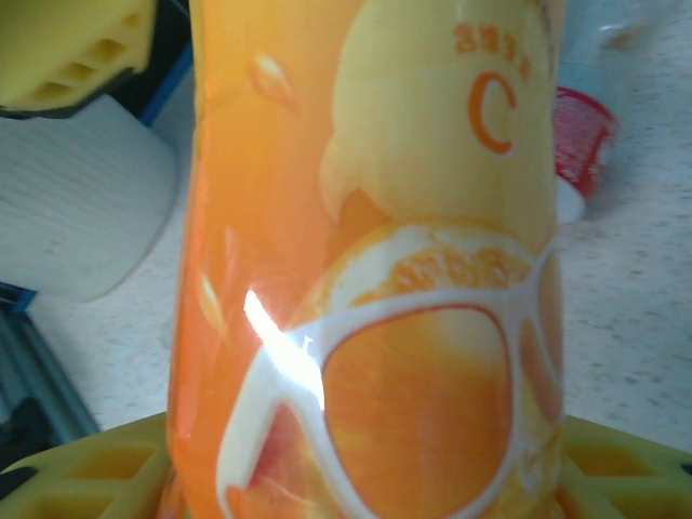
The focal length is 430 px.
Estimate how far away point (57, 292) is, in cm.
44.4
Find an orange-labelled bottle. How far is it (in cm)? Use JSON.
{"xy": [369, 356], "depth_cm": 5.2}
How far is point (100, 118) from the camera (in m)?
0.398
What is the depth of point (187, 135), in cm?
51.8
